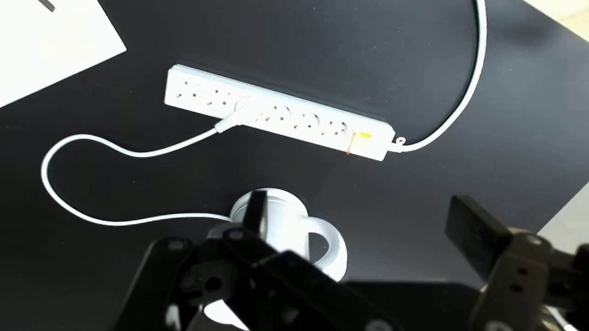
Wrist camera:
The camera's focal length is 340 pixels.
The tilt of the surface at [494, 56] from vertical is 90°.
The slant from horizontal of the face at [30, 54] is 1°.
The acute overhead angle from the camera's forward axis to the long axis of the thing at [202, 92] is 71°.
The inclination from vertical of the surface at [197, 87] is 89°.
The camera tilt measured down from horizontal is 63°.
